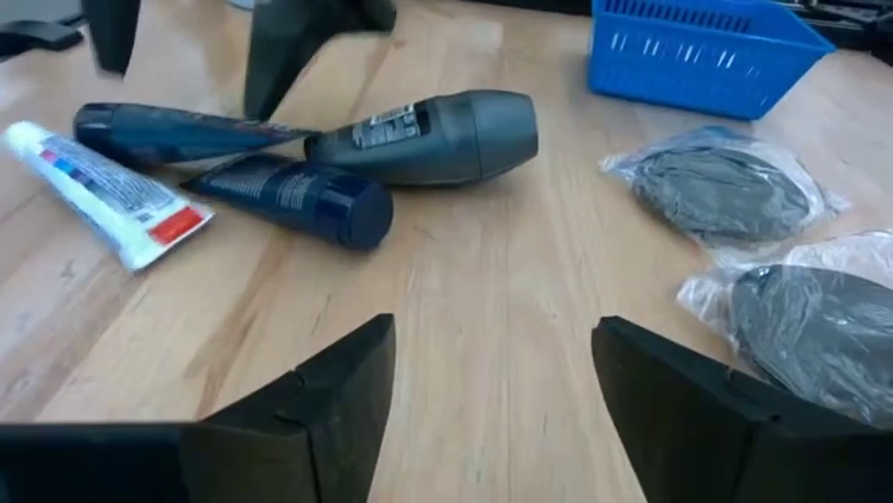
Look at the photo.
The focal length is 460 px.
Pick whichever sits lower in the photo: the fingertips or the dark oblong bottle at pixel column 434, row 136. the fingertips
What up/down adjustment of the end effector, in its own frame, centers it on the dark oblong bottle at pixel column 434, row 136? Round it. up: 0.03m
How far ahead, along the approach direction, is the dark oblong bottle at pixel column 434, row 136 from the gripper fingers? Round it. around 0.12m
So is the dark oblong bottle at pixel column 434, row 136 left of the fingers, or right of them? left
